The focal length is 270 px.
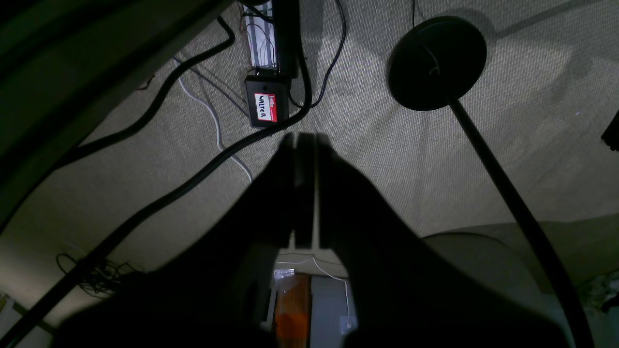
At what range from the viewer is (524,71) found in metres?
0.457

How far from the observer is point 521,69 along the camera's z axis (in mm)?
456
